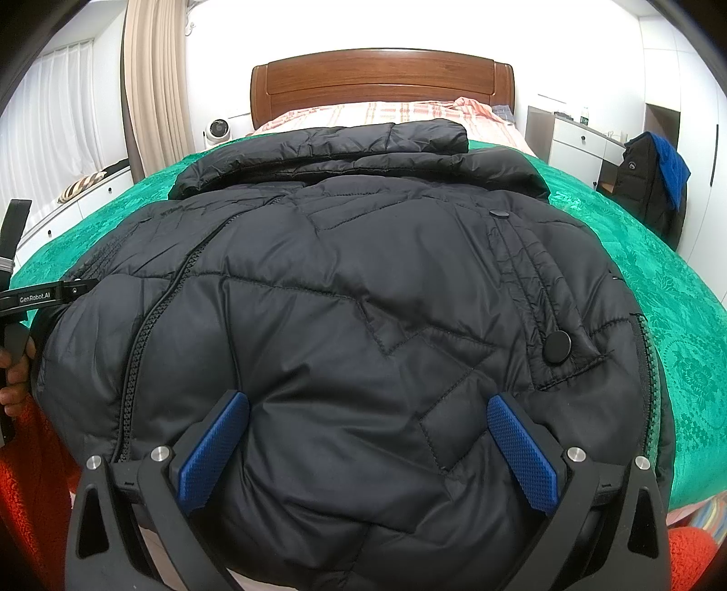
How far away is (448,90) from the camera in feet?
4.52

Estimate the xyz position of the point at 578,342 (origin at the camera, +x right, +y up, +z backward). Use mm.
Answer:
(92, -14, -97)

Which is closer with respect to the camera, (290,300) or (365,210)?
(290,300)

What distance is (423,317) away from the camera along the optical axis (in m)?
0.12

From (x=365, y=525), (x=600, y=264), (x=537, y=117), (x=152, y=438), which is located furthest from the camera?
(x=537, y=117)

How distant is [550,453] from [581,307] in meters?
0.08

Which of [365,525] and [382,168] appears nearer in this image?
[365,525]

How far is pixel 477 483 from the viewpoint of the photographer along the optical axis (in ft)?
0.26

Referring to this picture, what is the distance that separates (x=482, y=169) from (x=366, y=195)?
0.15 meters

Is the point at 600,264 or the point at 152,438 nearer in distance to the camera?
the point at 152,438

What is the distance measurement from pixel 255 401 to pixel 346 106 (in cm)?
179.0

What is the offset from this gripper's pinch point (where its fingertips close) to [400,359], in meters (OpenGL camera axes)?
(0.011, 0.018, 0.023)

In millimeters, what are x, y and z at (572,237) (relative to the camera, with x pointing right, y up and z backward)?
(131, 47, -140)

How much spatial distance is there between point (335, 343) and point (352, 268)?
4.0 cm

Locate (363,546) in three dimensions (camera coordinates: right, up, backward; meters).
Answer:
(-0.001, -0.077, -0.068)

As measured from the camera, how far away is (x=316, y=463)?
83 millimetres

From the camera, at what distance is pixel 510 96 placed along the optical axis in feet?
4.32

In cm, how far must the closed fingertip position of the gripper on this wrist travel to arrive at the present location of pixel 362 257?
6.2

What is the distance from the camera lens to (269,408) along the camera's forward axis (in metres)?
0.10

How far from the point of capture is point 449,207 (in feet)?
0.56

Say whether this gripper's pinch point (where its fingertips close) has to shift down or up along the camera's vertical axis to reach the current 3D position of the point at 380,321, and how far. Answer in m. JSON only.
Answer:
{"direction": "up", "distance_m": 0.032}

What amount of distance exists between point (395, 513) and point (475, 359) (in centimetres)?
6.7

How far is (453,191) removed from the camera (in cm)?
21.1

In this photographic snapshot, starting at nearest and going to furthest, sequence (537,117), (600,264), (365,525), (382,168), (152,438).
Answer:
(365,525) → (152,438) → (600,264) → (382,168) → (537,117)

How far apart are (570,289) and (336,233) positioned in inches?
5.06

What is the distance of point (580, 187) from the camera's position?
42.2 centimetres

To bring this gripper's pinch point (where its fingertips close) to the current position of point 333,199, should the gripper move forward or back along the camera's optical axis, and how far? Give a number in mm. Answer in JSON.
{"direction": "forward", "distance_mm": 53}
